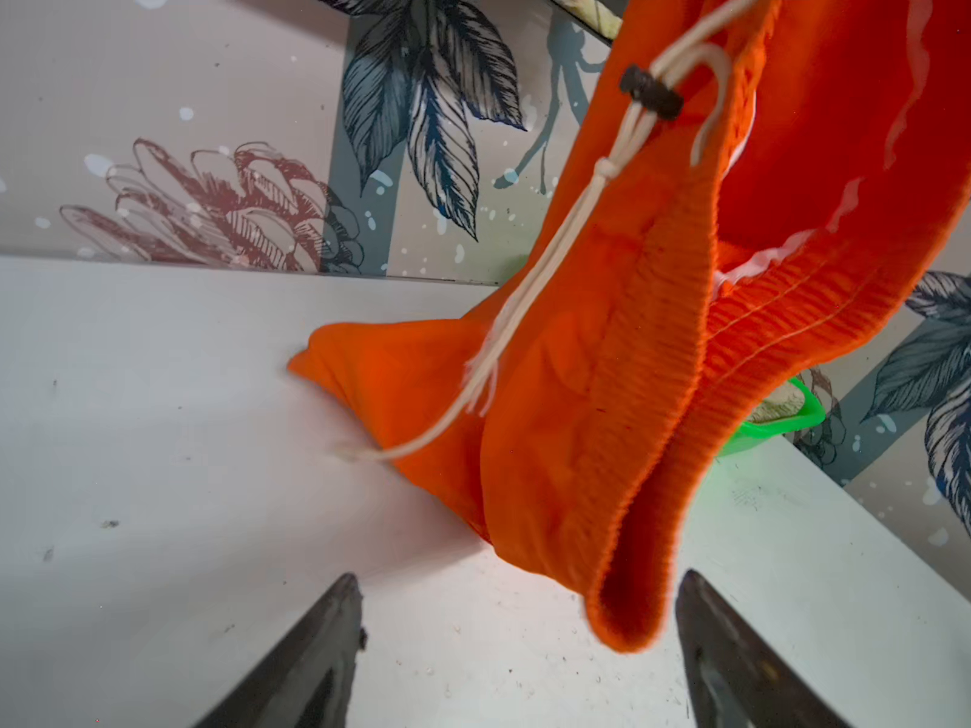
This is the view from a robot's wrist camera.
### Tell me how far the end effector's fingertips are from the green basket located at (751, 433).
approximately 408 mm

